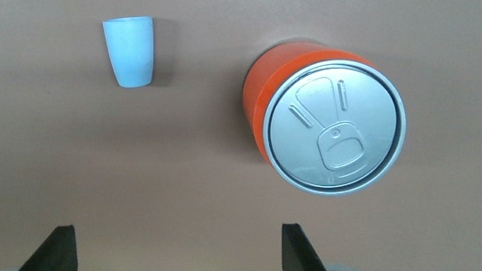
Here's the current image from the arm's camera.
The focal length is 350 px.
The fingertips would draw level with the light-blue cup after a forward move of 38 cm.
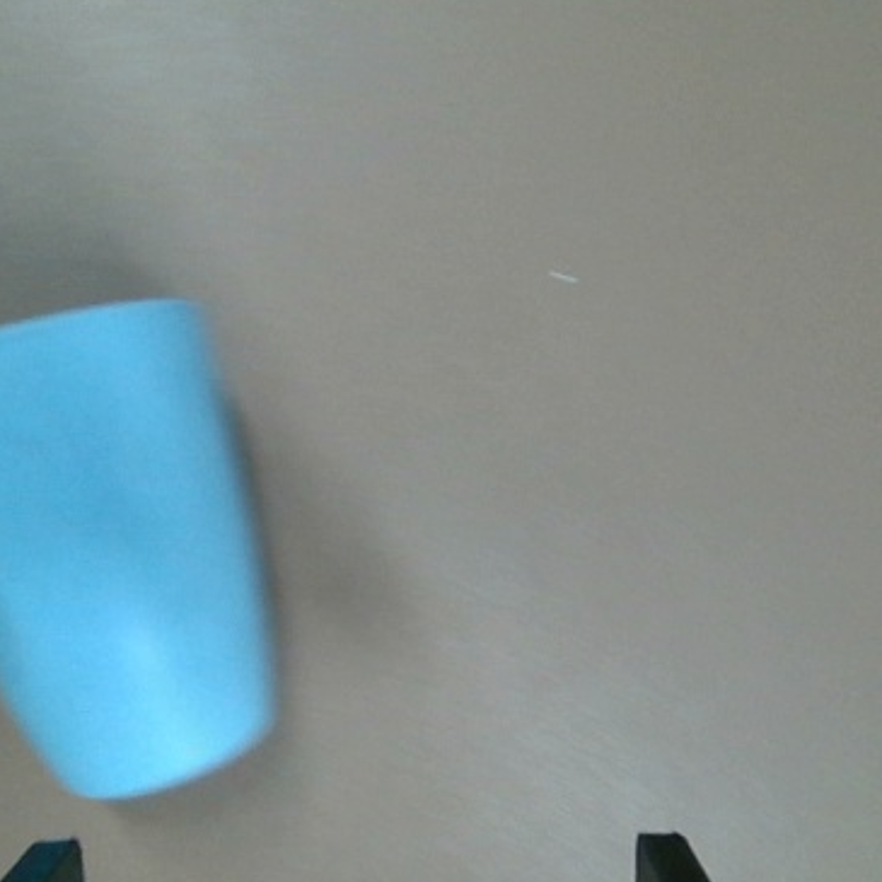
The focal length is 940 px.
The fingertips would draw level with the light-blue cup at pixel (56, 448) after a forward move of 4 cm.
